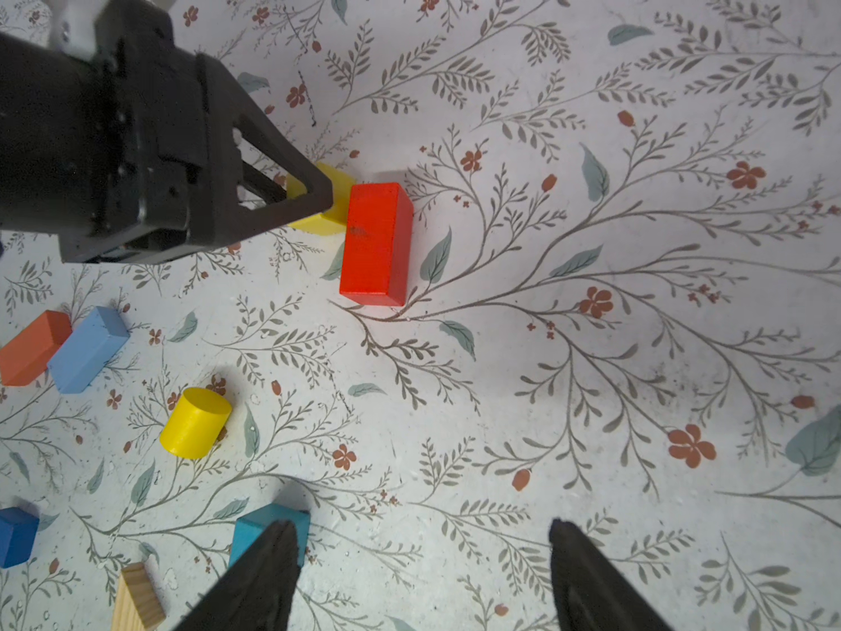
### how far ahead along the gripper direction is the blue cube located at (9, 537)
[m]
0.120 m

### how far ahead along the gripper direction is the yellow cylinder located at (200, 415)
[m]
0.119 m

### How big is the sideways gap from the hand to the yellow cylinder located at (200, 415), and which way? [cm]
left by 13.1 cm

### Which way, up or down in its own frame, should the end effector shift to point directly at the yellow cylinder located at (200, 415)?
down

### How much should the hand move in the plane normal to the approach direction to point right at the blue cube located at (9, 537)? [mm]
left by 296 mm, then down by 161 mm

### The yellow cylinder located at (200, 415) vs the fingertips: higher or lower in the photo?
higher

